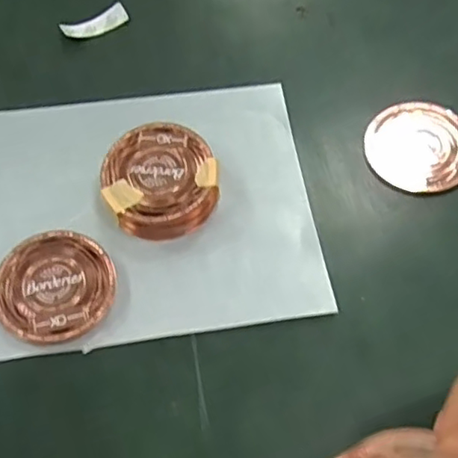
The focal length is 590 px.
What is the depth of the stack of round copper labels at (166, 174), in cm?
32.3
